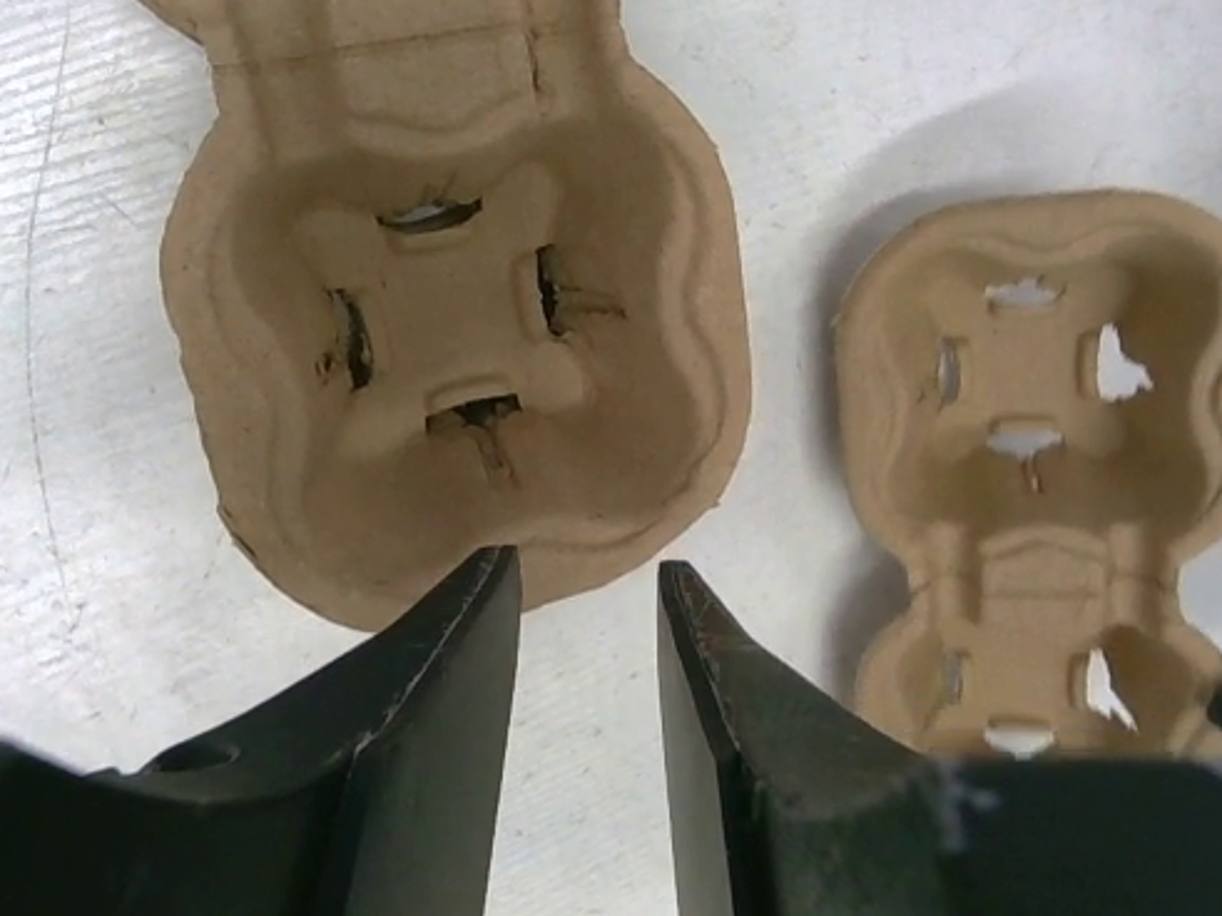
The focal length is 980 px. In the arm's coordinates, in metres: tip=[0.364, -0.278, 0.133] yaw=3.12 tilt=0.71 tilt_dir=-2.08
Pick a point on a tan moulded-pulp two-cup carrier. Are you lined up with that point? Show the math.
Tan moulded-pulp two-cup carrier: pixel (454, 289)
Where the gripper would land if lowered vertically: (481, 465)
Error right in the picture ≈ 0.000 m
Error up in the picture ≈ 0.035 m
Picture right, in the arm's axes = (cos(yaw), sin(yaw)) = (cos(3.12), sin(3.12)) = (-1.000, 0.022)
Picture up, in the arm's axes = (-sin(yaw), cos(yaw)) = (-0.022, -1.000)
Move = error right × picture right + error up × picture up = 0.000 × (-1.000, 0.022) + 0.035 × (-0.022, -1.000) = (-0.001, -0.035) m
Goal = tip + move = (0.364, -0.278) + (-0.001, -0.035) = (0.363, -0.313) m
Length of the move = √((-0.001)² + (-0.035)²) = 0.035 m
Lined up (within 0.02 m)? 0.035 ≥ 0.02, so no
